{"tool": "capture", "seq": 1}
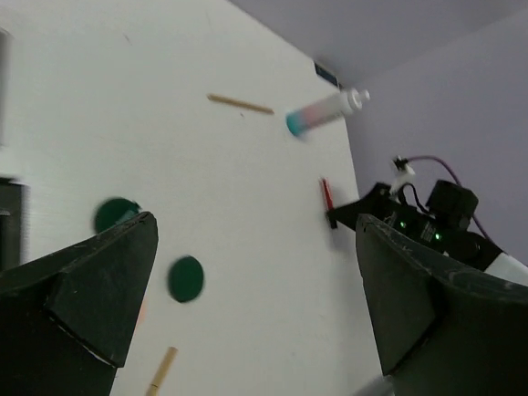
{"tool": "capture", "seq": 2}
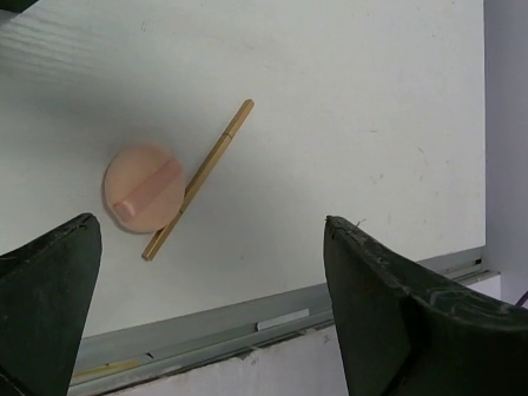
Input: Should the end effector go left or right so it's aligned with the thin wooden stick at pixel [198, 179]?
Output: left
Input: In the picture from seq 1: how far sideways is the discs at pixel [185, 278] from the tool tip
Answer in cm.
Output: 9.1 cm left
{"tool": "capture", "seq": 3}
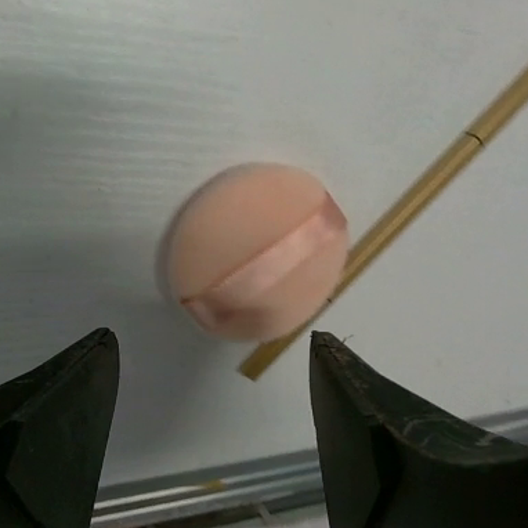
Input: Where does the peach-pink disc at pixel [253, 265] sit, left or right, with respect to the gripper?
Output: right
